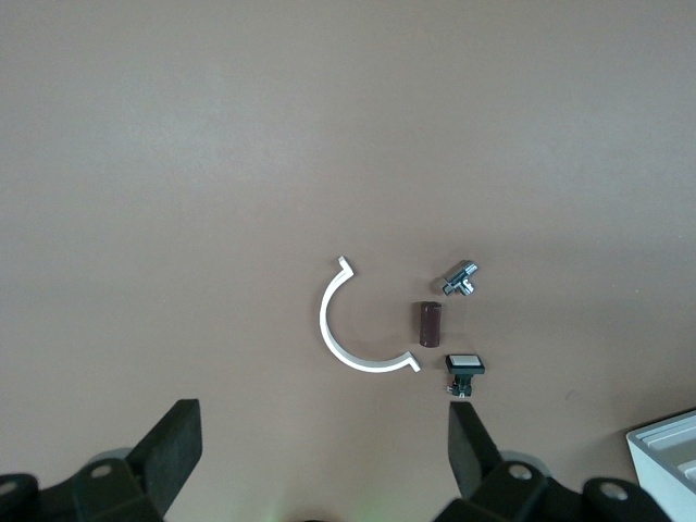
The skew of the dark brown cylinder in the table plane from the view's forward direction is 1 deg.
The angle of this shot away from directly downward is 10 deg.
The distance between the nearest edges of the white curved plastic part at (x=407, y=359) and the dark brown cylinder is 2.1 cm.
